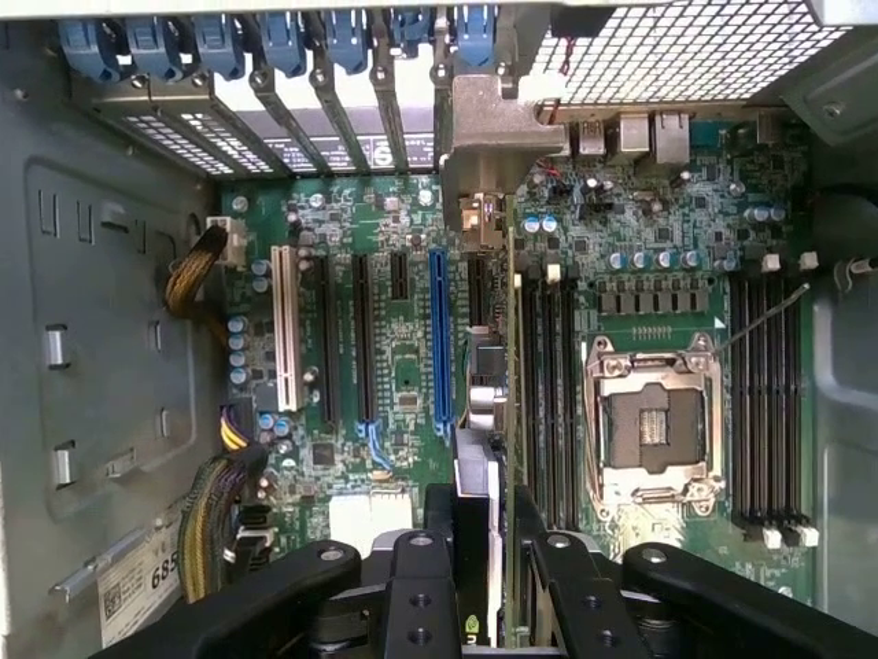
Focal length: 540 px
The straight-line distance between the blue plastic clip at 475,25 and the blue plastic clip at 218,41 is 0.079 metres.
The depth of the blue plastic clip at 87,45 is 0.165 metres.
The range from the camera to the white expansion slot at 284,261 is 0.280 metres.
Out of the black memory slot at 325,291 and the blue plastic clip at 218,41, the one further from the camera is the black memory slot.
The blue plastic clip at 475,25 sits 0.166 metres from the camera.
